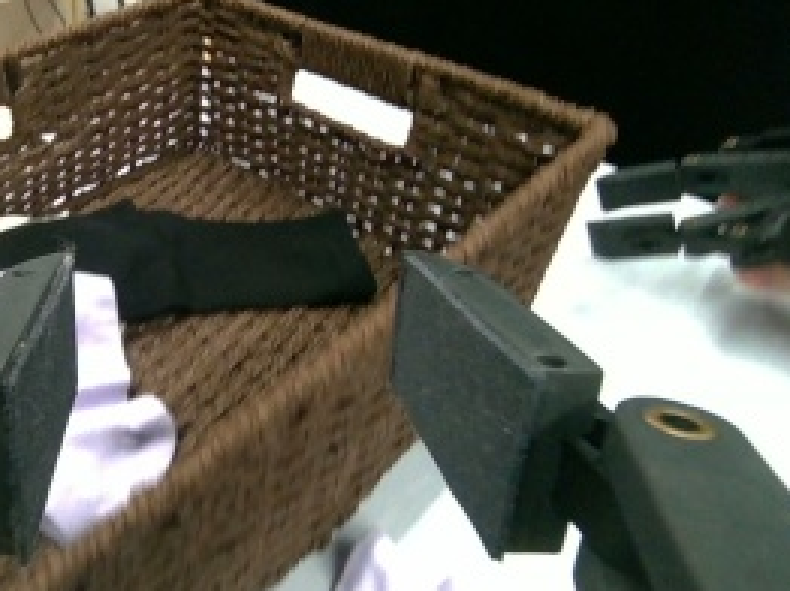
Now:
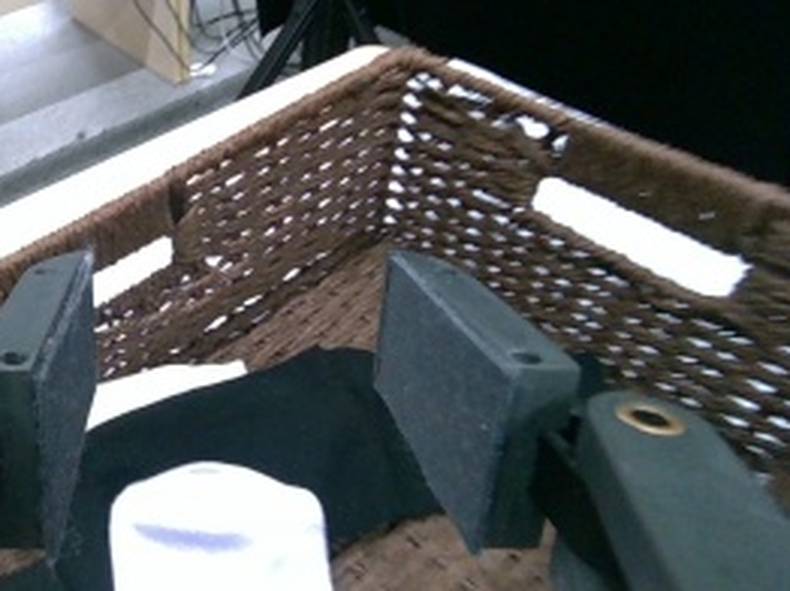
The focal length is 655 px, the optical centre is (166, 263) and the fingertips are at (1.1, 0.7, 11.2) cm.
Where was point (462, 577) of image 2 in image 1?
[224, 347]
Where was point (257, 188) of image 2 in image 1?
[82, 79]
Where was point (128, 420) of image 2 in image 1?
out of view
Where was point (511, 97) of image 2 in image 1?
[268, 13]
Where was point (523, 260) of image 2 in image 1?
[291, 144]
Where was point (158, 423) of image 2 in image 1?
out of view
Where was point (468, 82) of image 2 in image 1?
[241, 5]
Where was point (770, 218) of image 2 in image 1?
[418, 74]
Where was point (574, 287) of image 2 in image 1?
[325, 159]
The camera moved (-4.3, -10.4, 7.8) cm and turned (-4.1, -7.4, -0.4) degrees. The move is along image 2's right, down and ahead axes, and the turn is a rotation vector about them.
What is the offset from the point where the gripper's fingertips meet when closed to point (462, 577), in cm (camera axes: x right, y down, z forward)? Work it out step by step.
Same point in image 1: (224, 347)
Lens distortion: small
With the camera's turn undone = (224, 347) rotated by (4.1, 7.4, 0.4) degrees = (310, 302)
Parallax in y = 302 - 577 = -275 px
Pixels from centre = 302 - 263 = 39 px
Depth = (focal length * move down - pixels from centre * move ahead) / parallax = (655 * (-10.4) - 39 * 7.8) / (-275) = (-6812 - 304.2) / (-275) = -7116.2 / (-275) = 25.9 cm
Right of the camera = (x - centre x) * depth / focal length = (462 - 166) * 25.9 / 655 = 11.7 cm
Down from the camera = (y - centre y) * depth / focal length = (577 - 263) * 25.9 / 655 = 12.4 cm
Offset = (right, down, depth) - fingertips = (11.7, 12.4, 25.9) - (1.1, 0.7, 11.2) = (10.6, 11.7, 14.7) cm
Between the fingers? no
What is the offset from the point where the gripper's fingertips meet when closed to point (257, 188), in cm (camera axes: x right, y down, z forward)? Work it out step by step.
Same point in image 1: (82, 79)
Lens distortion: small
With the camera's turn undone = (82, 79) rotated by (4.1, 7.4, 0.4) degrees = (168, 29)
Parallax in y = 29 - 188 = -159 px
Pixels from centre = 29 - 263 = -234 px
Depth = (focal length * move down - pixels from centre * move ahead) / parallax = (655 * (-10.4) - (-234) * 7.8) / (-159) = (-6812 - (-1825.2)) / (-159) = -4986.8 / (-159) = 31.4 cm
Right of the camera = (x - centre x) * depth / focal length = (257 - 166) * 31.4 / 655 = 4.4 cm
Down from the camera = (y - centre y) * depth / focal length = (188 - 263) * 31.4 / 655 = -3.6 cm
Offset = (right, down, depth) - fingertips = (4.4, -3.6, 31.4) - (1.1, 0.7, 11.2) = (3.3, -4.3, 20.2) cm
Between the fingers? no
